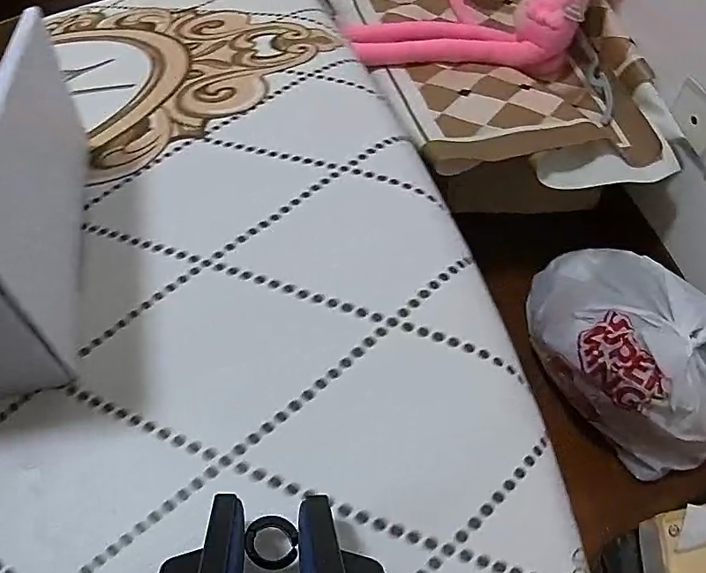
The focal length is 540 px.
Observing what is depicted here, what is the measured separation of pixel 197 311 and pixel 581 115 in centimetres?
59.1

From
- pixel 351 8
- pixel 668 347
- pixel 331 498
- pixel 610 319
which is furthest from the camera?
pixel 351 8

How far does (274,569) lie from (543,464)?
3.03 inches

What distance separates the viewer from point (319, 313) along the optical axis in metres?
0.162

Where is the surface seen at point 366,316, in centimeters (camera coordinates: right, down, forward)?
(0.4, 0.9, 16.2)

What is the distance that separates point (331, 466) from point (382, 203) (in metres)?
0.094

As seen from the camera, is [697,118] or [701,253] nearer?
[697,118]

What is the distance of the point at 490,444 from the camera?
5.53 inches

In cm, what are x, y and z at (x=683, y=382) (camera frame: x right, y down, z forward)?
(33.0, 7.8, 46.2)

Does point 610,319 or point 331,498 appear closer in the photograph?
point 331,498

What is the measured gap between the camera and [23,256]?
0.392 ft

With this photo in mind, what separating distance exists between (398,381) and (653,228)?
2.309 ft

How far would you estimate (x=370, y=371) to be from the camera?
152mm

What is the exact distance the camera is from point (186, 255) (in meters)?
0.174

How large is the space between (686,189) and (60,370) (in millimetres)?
729

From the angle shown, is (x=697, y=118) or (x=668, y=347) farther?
(x=697, y=118)

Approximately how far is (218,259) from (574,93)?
0.637 m

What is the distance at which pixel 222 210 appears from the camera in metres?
0.186

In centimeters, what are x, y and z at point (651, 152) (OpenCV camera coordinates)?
(37.2, -17.6, 58.9)

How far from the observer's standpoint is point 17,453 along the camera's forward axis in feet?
0.426

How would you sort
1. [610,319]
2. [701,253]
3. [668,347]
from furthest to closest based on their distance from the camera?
[701,253]
[610,319]
[668,347]

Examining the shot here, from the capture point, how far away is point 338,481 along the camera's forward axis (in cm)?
13.3

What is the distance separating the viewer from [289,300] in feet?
0.540
